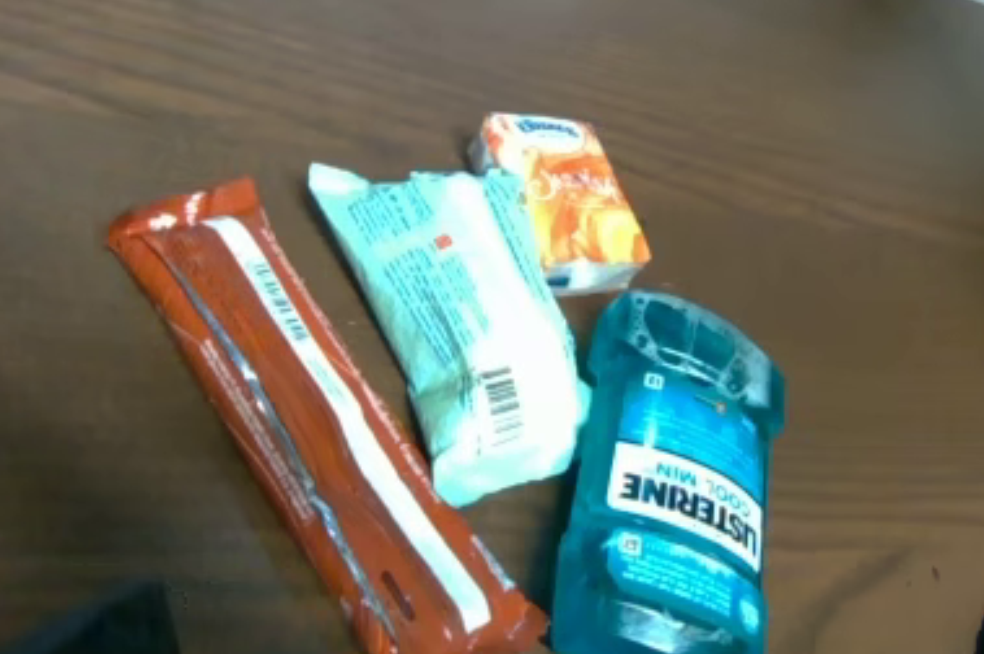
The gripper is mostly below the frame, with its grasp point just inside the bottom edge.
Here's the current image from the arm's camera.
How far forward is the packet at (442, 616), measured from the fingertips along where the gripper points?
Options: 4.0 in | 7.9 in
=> 4.0 in
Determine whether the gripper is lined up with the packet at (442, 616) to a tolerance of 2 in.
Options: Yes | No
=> No
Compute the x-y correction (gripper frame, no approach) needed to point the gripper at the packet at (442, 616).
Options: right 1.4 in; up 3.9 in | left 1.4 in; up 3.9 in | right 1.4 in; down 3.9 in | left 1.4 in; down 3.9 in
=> left 1.4 in; down 3.9 in
